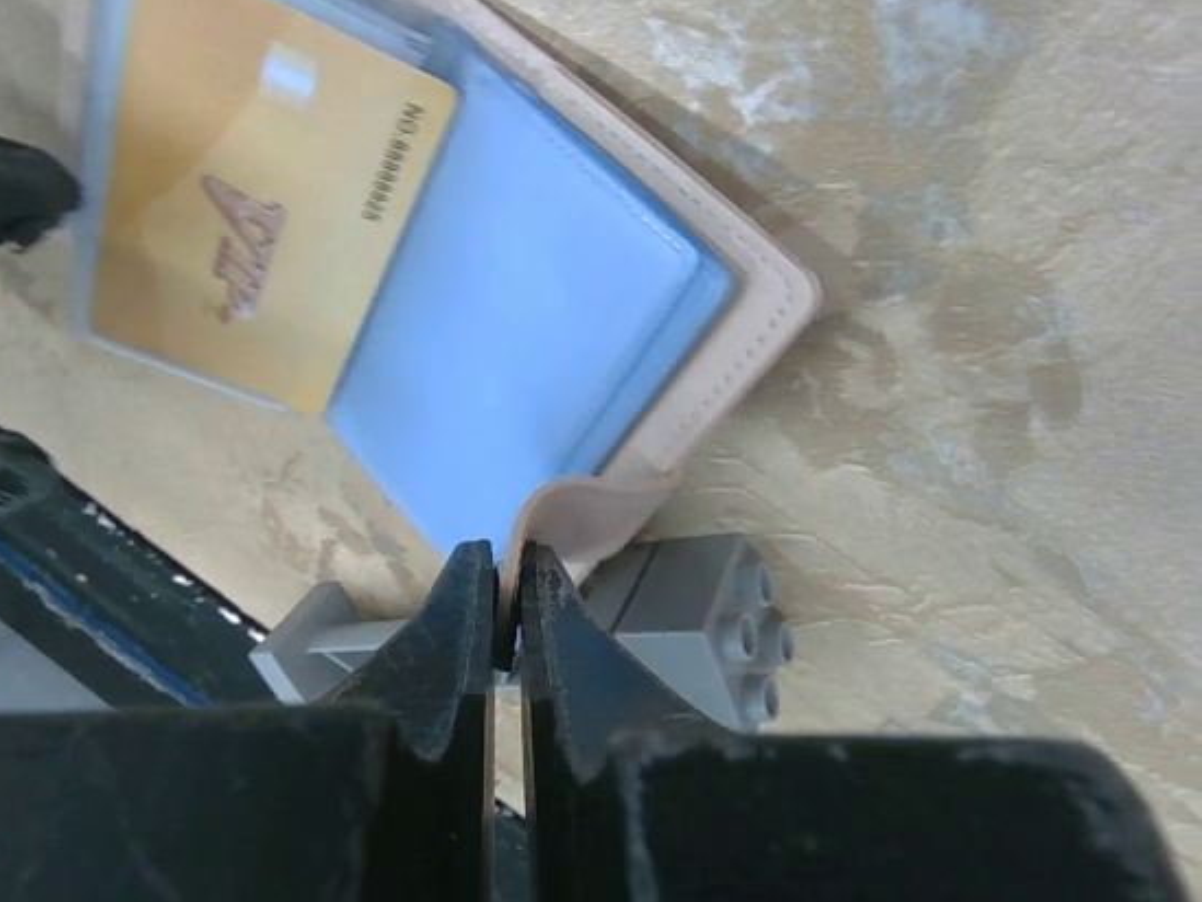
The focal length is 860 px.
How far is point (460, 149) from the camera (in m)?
0.152
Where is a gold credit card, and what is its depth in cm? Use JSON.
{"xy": [279, 141], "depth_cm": 15.5}
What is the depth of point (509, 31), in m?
0.145
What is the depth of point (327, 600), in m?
0.248
